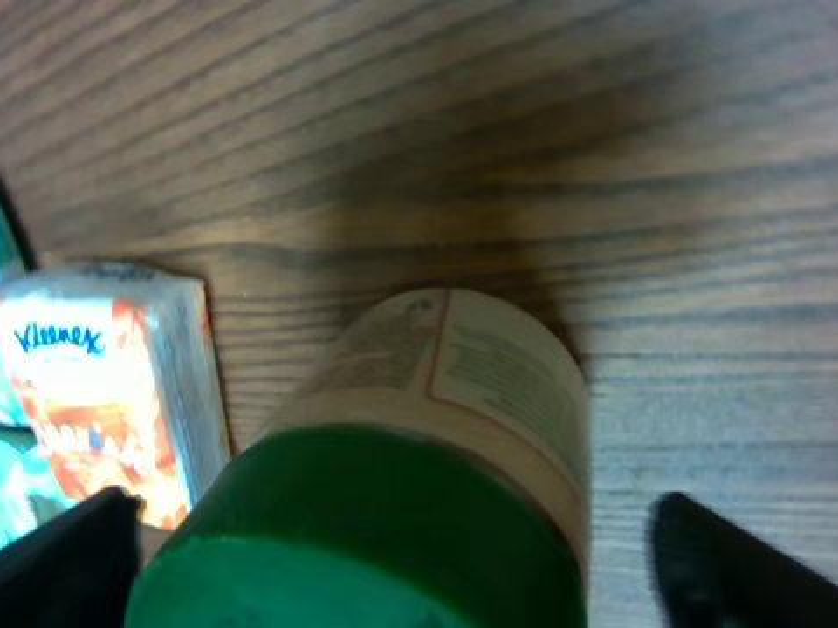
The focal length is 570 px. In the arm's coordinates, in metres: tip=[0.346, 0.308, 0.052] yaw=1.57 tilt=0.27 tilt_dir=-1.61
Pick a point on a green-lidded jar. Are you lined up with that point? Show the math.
Green-lidded jar: pixel (391, 517)
Going straight down, the gripper lands at: (468, 360)
Offset right in the image ~ 0.004 m
Offset up in the image ~ 0.021 m, after correcting for the viewing angle (in raw pixels, the point is below the landing spot)
Image right, in the arm's axes = (cos(yaw), sin(yaw)) = (cos(1.57), sin(1.57)) = (0.001, 1.000)
Image up, in the arm's axes = (-sin(yaw), cos(yaw)) = (-1.000, 0.001)
Move = offset right * image right + offset up * image up = 0.004 * (0.001, 1.000) + 0.021 * (-1.000, 0.001) = (-0.021, 0.004) m
Goal = tip + move = (0.346, 0.308) + (-0.021, 0.004) = (0.325, 0.312) m
Distance to move = sqrt((-0.021)**2 + 0.004**2) = 0.021 m
Lined up (within 0.02 m)? 0.021 >= 0.02, so no
